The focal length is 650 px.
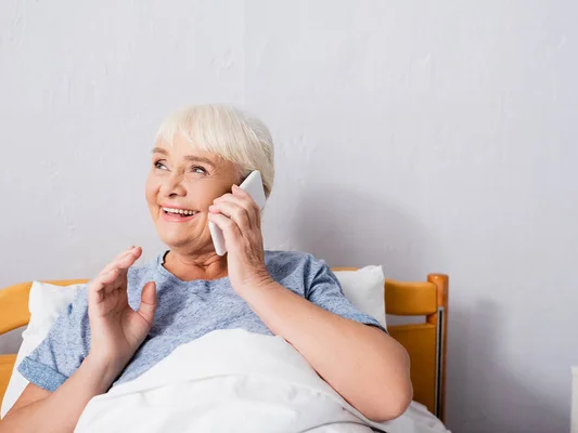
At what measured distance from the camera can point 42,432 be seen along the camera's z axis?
3.56 feet

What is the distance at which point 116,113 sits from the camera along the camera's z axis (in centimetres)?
157

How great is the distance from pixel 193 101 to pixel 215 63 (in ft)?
0.38

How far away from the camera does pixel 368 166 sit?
5.73 feet

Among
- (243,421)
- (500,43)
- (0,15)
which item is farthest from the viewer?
(500,43)

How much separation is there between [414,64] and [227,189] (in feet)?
2.44

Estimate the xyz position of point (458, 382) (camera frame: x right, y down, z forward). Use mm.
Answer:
(478, 471, 1830)

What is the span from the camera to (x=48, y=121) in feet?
4.99

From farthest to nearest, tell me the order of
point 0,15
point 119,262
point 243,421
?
point 0,15
point 119,262
point 243,421

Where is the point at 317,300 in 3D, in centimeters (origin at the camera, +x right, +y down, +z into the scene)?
(5, 16, 125)

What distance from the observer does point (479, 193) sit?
1.78m

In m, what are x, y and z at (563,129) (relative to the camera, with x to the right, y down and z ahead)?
(0.76, -0.24, 1.79)

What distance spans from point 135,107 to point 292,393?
89cm

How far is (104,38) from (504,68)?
41.3 inches

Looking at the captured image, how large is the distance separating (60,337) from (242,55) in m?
0.86

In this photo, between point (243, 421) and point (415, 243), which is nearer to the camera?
point (243, 421)

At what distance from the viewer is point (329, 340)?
3.55 ft

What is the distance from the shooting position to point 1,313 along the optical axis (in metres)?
1.39

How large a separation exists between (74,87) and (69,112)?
2.4 inches

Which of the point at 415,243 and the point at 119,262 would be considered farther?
the point at 415,243

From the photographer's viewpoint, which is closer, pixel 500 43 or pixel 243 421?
pixel 243 421

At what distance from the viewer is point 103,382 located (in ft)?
3.65

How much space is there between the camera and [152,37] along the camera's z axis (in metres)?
1.59
